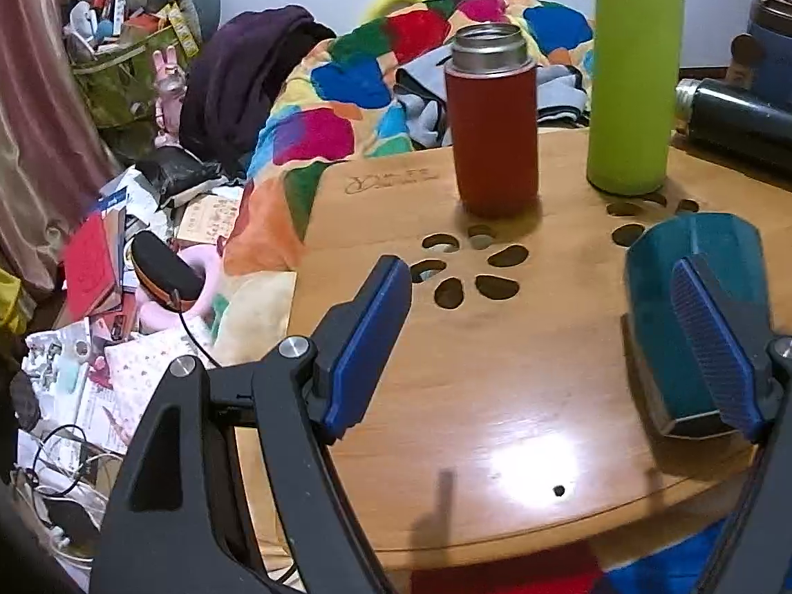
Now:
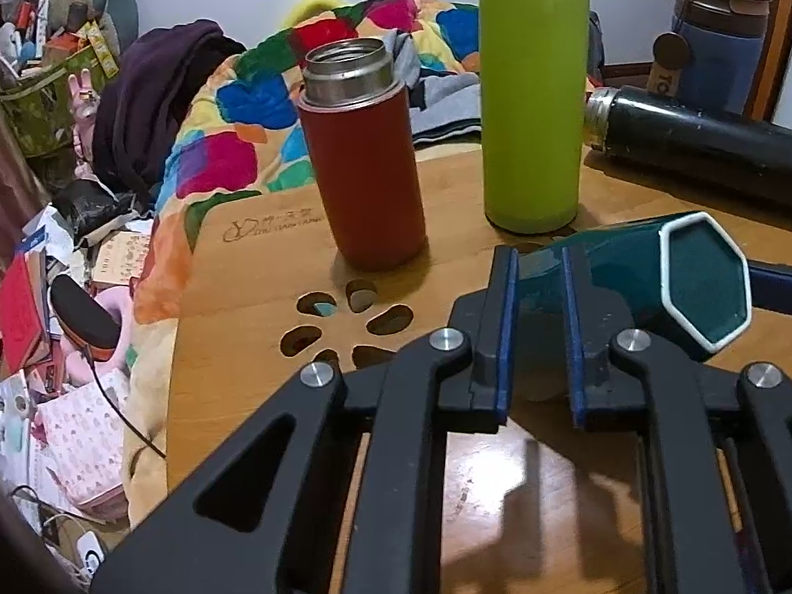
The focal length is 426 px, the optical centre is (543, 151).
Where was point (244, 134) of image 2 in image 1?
[340, 111]
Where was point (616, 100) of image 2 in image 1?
[699, 90]
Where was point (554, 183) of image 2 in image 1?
[648, 153]
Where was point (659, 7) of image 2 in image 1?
[733, 12]
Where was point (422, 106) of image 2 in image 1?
hidden
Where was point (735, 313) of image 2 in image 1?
moved
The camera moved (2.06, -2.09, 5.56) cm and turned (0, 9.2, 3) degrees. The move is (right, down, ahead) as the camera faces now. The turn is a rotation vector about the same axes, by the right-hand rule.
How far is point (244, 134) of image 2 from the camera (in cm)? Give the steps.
Match in image 1: (340, 111)
Lens distortion: too large to triangulate
Depth by eye ≈ 58.3 cm
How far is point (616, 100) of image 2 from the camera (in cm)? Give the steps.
Match in image 1: (699, 90)
Lens distortion: too large to triangulate
Depth by eye ≈ 32.9 cm
